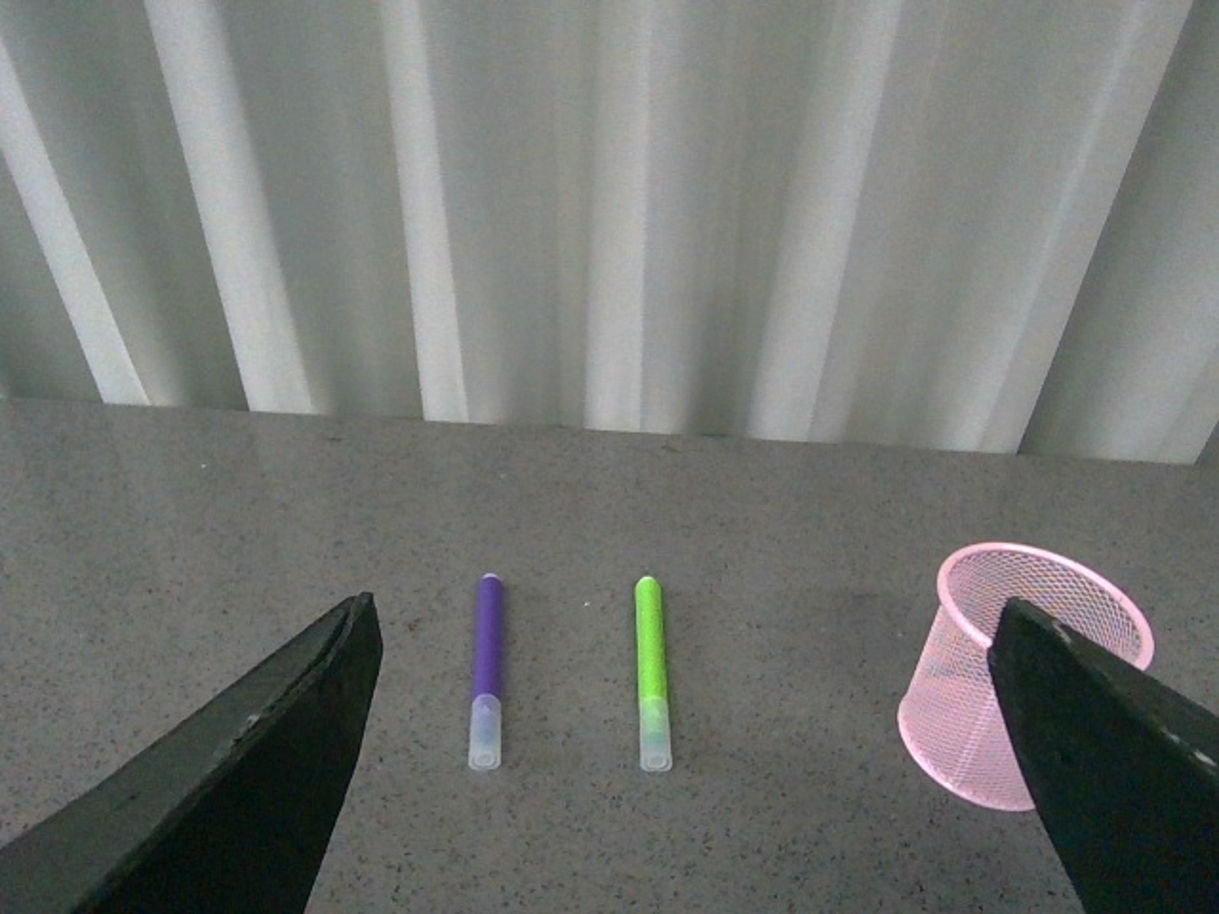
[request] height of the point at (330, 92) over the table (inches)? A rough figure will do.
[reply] 10
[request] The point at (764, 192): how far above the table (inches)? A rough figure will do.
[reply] 8
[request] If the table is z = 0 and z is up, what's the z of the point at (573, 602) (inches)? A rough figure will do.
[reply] 0
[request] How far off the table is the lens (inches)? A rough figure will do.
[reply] 13
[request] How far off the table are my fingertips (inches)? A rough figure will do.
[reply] 10
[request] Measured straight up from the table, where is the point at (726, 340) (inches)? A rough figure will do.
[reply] 3
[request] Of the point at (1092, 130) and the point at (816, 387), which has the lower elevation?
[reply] point at (816, 387)
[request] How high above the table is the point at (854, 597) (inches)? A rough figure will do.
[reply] 0
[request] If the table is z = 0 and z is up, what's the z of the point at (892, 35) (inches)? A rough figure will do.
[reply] 12
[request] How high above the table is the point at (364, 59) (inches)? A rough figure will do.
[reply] 11
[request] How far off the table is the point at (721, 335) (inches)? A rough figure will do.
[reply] 3
